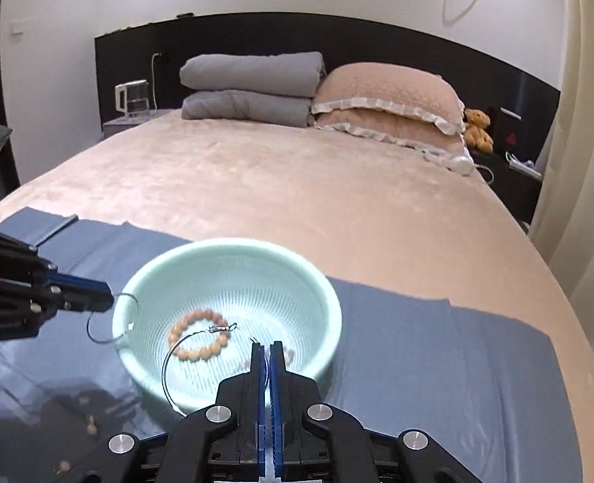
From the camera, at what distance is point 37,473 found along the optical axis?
14.0 centimetres

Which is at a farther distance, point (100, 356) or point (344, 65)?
point (344, 65)

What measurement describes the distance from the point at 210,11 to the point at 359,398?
1.86m

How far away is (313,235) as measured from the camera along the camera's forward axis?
50.6 cm

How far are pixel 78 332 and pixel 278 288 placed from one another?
0.807ft

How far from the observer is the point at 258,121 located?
1.22 m

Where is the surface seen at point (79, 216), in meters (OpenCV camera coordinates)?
(-0.423, -0.061, 0.497)

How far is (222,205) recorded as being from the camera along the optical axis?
22.26 inches

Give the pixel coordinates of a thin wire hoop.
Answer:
[167, 357]

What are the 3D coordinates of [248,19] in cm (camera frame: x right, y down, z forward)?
(-20.3, -116.1, 128.8)

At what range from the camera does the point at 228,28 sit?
132.8cm

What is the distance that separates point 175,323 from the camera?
31.6 cm

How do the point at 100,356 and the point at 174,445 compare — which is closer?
the point at 174,445

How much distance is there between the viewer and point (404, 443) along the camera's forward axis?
61 millimetres

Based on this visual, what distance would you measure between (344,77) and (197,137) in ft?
2.15

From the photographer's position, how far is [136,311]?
260mm

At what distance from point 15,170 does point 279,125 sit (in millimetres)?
1518

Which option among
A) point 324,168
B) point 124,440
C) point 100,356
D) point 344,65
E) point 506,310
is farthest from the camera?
point 344,65
